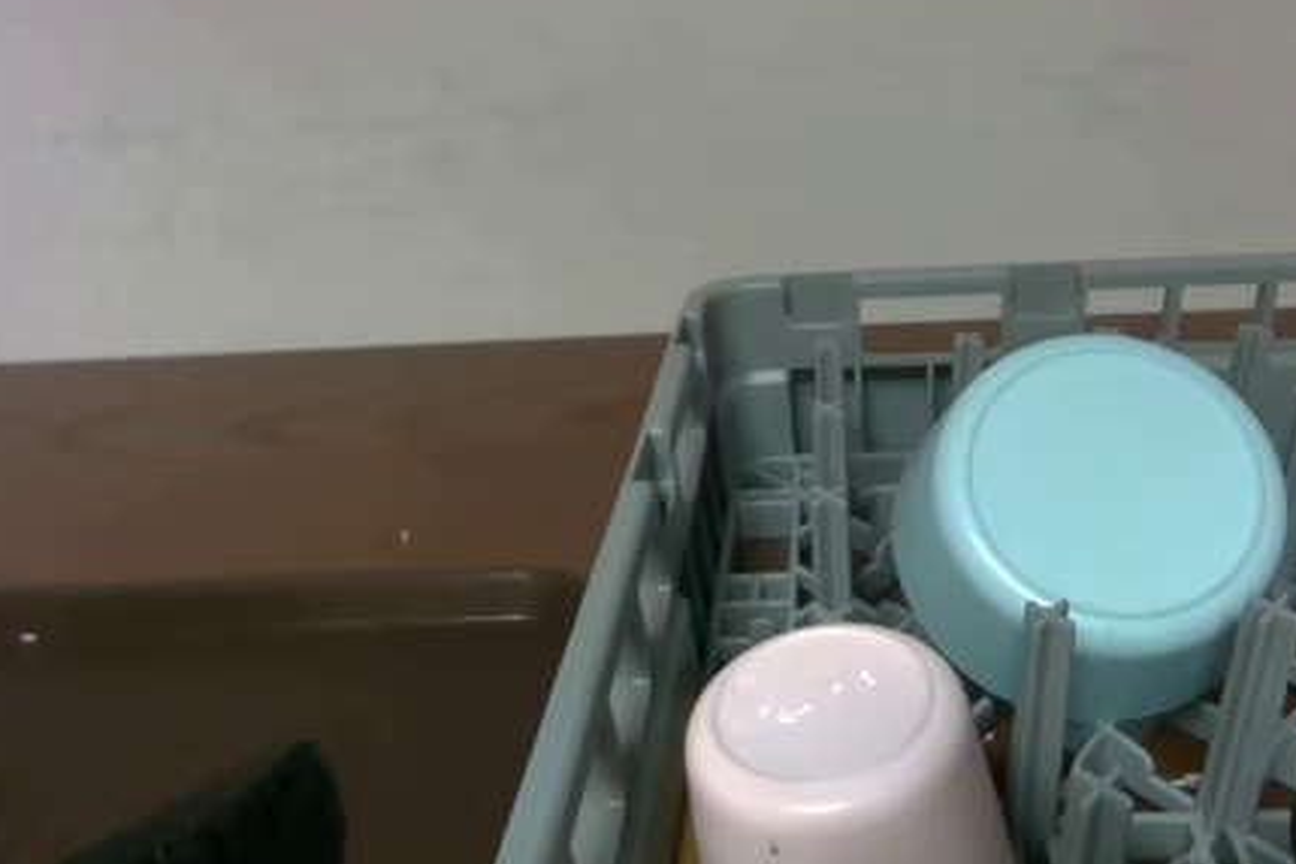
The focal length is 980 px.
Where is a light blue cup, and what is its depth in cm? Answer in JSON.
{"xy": [1095, 490], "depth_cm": 26.7}
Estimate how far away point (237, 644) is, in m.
0.375
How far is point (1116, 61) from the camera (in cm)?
52.7
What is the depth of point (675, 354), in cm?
34.7
